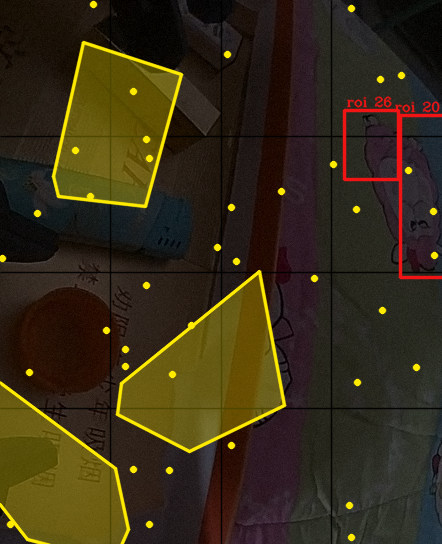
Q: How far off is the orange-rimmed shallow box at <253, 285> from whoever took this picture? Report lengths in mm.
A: 163 mm
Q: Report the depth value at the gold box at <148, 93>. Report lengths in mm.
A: 169 mm
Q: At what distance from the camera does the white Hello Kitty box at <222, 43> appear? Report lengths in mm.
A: 209 mm
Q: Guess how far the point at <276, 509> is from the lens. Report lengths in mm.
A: 179 mm
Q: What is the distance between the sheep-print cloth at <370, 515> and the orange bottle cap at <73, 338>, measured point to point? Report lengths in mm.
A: 183 mm
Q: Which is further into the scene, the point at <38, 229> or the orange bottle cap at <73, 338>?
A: The orange bottle cap at <73, 338>
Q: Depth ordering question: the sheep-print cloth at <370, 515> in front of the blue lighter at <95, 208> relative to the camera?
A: No
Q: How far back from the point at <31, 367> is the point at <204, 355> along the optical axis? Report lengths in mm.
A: 46 mm
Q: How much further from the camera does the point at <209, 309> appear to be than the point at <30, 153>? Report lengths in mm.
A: 30 mm
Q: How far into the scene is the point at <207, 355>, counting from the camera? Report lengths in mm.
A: 164 mm
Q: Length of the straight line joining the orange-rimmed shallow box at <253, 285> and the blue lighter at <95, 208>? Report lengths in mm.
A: 59 mm
